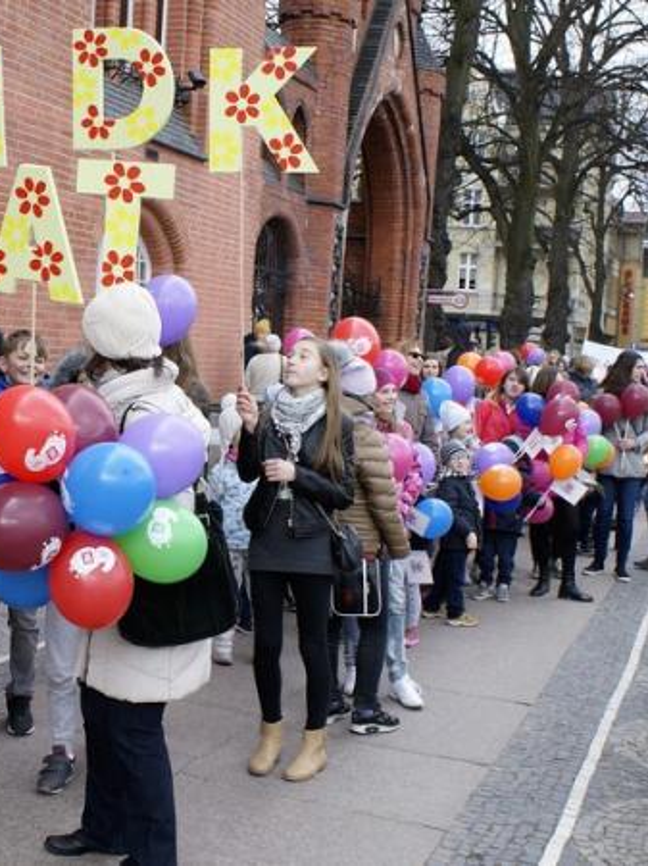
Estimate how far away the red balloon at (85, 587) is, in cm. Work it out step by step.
Edge pixels: (89, 534), (89, 631)
True size ≈ 29.5 cm
Apparent size = 631 - 534 = 97 px
Focal length ≈ 1260 px
Depth = focal length × true size / apparent size = 1260 × 29.5 / 97 = 383.2 cm
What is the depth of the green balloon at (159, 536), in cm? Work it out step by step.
Edge pixels: (134, 575), (199, 516)
True size ≈ 27.1 cm
Apparent size = √((199 - 134)² + (575 - 516)²) = 88 px
Depth = focal length × true size / apparent size = 1260 × 27.1 / 88 = 388.0 cm
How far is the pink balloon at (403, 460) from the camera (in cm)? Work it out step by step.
Edge pixels: (391, 433), (402, 481)
True size ≈ 27.9 cm
Apparent size = √((402 - 391)² + (481 - 433)²) = 49 px
Depth = focal length × true size / apparent size = 1260 × 27.9 / 49 = 717.4 cm
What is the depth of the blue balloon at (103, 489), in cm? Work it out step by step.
Edge pixels: (60, 488), (156, 488)
True size ≈ 28.6 cm
Apparent size = 156 - 60 = 96 px
Depth = focal length × true size / apparent size = 1260 × 28.6 / 96 = 375.4 cm
